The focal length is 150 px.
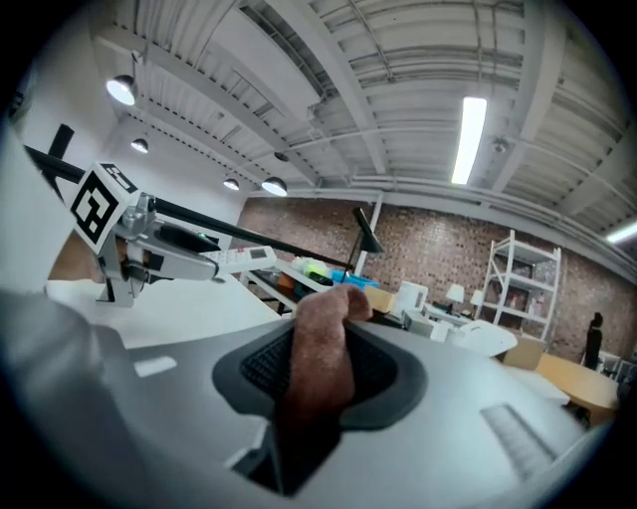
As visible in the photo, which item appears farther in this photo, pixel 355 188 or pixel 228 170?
pixel 228 170

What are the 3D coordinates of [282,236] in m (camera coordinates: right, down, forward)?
(-1.103, -0.359, 4.252)

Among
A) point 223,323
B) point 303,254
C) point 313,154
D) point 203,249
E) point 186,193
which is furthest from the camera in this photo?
point 186,193

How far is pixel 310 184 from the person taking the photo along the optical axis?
411.7 centimetres

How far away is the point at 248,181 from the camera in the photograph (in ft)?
17.490

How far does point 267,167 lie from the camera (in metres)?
4.084

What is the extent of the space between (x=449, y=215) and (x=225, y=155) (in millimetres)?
5508

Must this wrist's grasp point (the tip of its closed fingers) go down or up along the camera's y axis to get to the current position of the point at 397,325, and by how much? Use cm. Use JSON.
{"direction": "down", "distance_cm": 21.6}

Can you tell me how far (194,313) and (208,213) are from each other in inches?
232.42

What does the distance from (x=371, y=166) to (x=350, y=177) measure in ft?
1.551

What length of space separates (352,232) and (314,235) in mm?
997

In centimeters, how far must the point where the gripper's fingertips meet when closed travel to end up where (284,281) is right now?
72.2

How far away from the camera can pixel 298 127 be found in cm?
225.6

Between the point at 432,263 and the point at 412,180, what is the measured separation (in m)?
1.434

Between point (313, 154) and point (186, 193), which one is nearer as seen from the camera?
point (313, 154)

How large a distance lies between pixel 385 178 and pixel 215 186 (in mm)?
5445

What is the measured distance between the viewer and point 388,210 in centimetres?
278.1

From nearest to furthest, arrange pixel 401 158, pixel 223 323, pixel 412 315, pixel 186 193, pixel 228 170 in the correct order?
pixel 223 323 < pixel 412 315 < pixel 401 158 < pixel 186 193 < pixel 228 170

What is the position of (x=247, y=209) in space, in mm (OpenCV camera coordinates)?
(-3086, -1663, 5868)

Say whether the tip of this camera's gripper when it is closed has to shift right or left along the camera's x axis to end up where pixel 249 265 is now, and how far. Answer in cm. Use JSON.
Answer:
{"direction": "left", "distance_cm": 8.7}

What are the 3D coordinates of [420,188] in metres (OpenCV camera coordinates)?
(1.739, -1.043, 2.210)

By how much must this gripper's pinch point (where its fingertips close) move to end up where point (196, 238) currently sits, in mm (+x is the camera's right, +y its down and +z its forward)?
(-184, -69, 86)

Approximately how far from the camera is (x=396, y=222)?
264.6 cm

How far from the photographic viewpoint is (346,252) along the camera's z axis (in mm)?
3071

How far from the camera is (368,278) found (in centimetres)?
269.6

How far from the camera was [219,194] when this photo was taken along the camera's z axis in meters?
4.695

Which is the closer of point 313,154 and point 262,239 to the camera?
point 262,239
